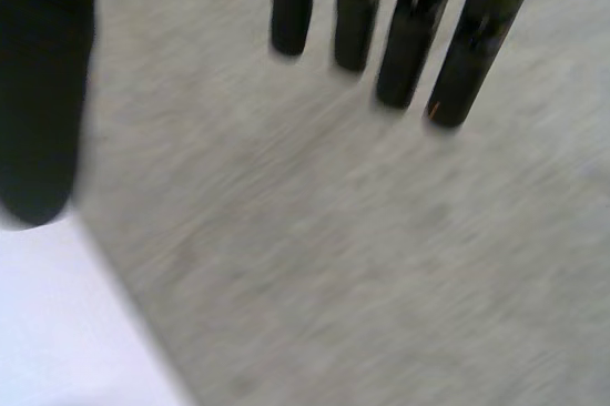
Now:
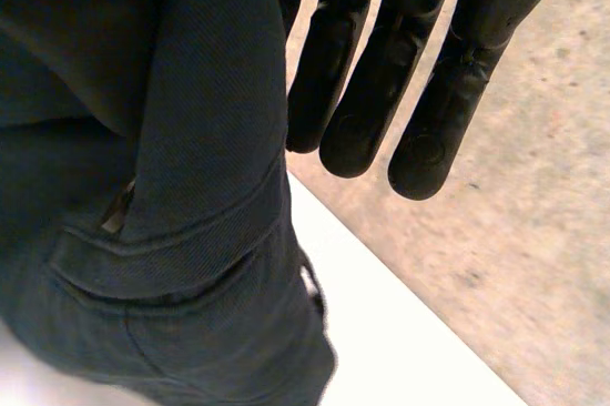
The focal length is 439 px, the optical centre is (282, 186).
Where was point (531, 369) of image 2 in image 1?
out of view
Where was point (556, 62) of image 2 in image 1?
[355, 186]
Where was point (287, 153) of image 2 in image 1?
[88, 212]
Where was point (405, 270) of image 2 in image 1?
[181, 365]
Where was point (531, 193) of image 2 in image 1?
[314, 305]
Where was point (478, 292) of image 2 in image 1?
[248, 400]
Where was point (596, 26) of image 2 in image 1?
[389, 163]
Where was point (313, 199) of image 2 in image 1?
[102, 269]
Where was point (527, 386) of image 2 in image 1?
out of view
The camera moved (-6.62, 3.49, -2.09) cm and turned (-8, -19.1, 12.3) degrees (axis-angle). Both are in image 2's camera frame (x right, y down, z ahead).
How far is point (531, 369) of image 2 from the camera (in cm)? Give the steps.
Same point in image 1: out of view, so can't triangulate
Depth by eye ≈ 53.5 cm
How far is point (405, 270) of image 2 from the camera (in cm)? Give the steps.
Same point in image 1: (181, 365)
Lens distortion: small
Without the rotation = (181, 365) rotated by (8, 19.1, -12.3) degrees = (361, 297)
Shift in x = 361 - 405 = -44 px
Pixels from centre = 361 - 282 = 79 px
Depth = (focal length × move right - pixels from centre × move ahead) / shift = (439 × (-6.62) - 79 × (-2.09)) / (-44) = (-2906.18 - (-165.11)) / (-44) = -2741.07 / (-44) = 62.3 cm
